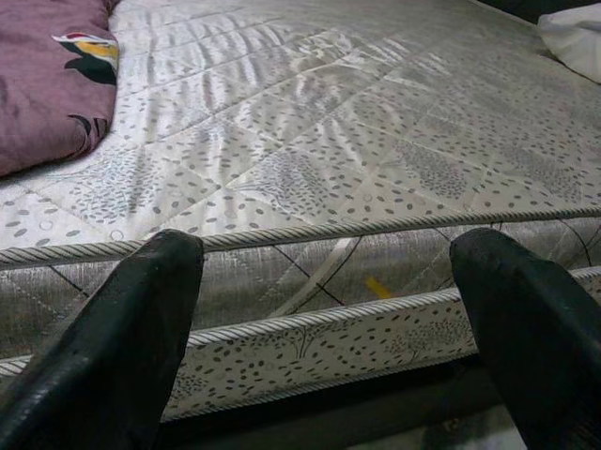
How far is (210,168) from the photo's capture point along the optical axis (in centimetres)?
35.6

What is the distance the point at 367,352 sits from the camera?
0.37 meters

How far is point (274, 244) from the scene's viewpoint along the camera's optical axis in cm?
29.2

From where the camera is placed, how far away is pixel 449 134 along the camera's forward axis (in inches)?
19.00

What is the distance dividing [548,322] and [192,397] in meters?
0.34

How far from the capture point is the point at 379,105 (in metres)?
0.52

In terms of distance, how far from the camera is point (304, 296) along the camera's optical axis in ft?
0.99

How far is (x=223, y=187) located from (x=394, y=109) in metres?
0.30

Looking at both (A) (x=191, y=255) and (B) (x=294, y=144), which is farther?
(B) (x=294, y=144)

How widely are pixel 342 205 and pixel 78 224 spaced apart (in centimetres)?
20.6

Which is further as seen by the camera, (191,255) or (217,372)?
(217,372)

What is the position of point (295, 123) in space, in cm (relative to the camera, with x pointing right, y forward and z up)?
(-0.6, 44.9, 11.5)

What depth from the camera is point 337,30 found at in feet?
2.65

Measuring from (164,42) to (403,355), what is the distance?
56.0 cm

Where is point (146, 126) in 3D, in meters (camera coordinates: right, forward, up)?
(-0.158, 0.395, 0.099)

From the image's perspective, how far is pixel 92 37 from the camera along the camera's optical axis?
1.642 ft

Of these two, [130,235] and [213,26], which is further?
[213,26]

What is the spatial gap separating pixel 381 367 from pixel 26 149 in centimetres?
37.9

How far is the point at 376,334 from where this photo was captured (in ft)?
1.15

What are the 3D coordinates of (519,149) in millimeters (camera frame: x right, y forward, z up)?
(275, 481, 91)

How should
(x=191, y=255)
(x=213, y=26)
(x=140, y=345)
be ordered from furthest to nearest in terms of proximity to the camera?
(x=213, y=26)
(x=191, y=255)
(x=140, y=345)

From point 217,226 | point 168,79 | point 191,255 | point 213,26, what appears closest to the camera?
point 191,255

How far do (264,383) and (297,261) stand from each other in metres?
0.14
